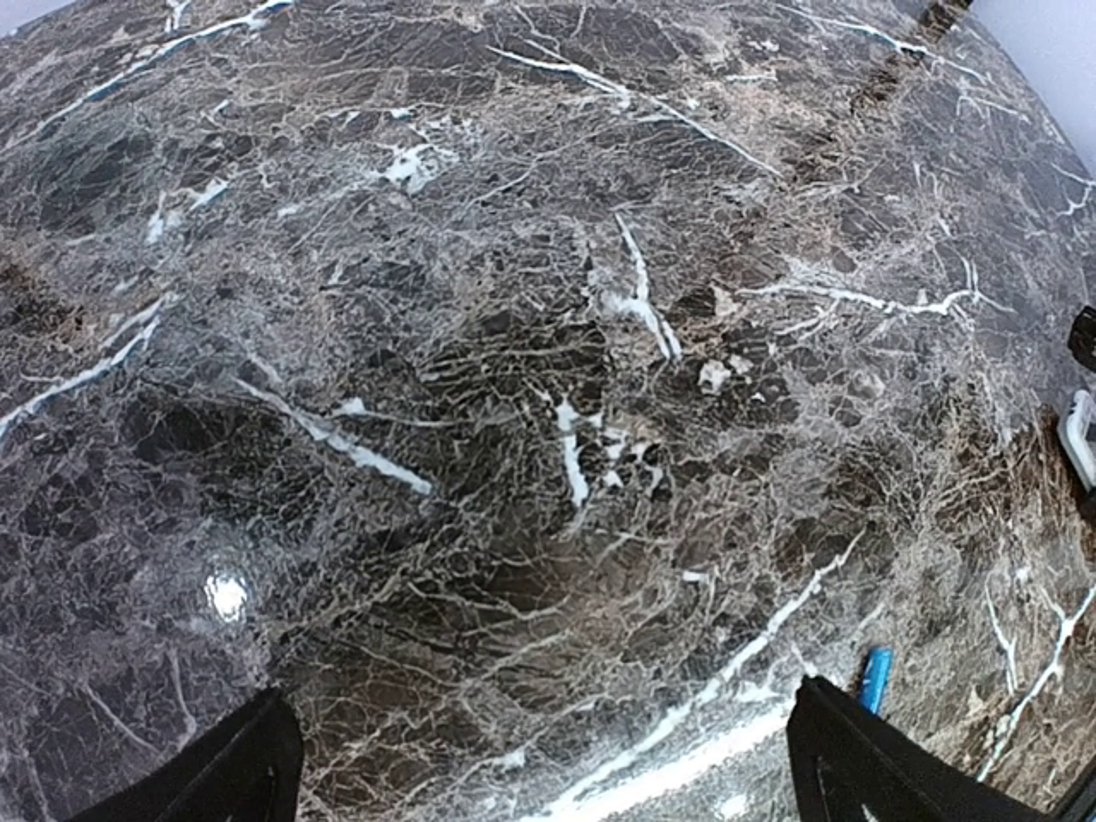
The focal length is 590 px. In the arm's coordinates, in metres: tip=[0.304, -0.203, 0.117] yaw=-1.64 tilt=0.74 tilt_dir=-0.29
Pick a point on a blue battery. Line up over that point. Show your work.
Blue battery: pixel (874, 685)
Going straight down, the gripper lands at: (486, 659)
Gap right in the picture: about 0.162 m
Gap up in the picture: about -0.028 m
Picture right, in the arm's axes = (cos(yaw), sin(yaw)) = (cos(-1.64), sin(-1.64)) = (-0.069, -0.998)
Picture up, in the arm's axes = (-sin(yaw), cos(yaw)) = (0.998, -0.069)
Move = gap right * picture right + gap up * picture up = 0.162 * (-0.069, -0.998) + (-0.028) * (0.998, -0.069) = (-0.039, -0.160) m
New position = tip + move = (0.304, -0.203) + (-0.039, -0.160) = (0.265, -0.363) m
Length of the move = sqrt((-0.039)^2 + (-0.160)^2) = 0.165 m
Already lined up (within 0.02 m)? 0.165 >= 0.02, so no
